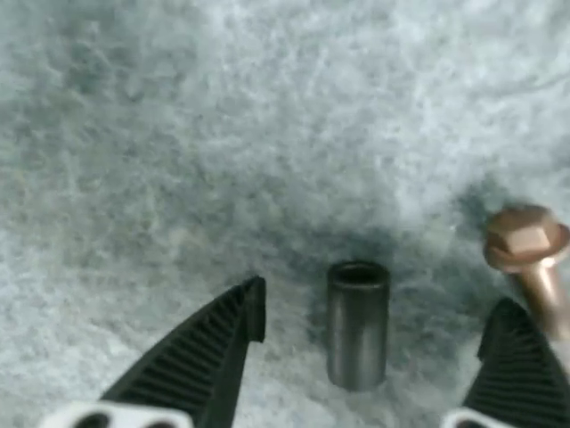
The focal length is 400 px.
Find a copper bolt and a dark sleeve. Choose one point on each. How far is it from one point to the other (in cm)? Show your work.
Copper bolt: pixel (533, 255), depth ≈ 10.2 cm
Dark sleeve: pixel (359, 324), depth ≈ 11.4 cm
Difference in the image plane ≈ 4.7 cm
Depth difference = 11.4 − 10.2 = 1.2 cm
Distance = √(difference in the image plane² + depth difference²) = √(4.7² + 1.2²) = 4.9 cm
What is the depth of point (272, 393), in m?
0.14
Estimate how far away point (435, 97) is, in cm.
10.3
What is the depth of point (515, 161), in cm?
10.4
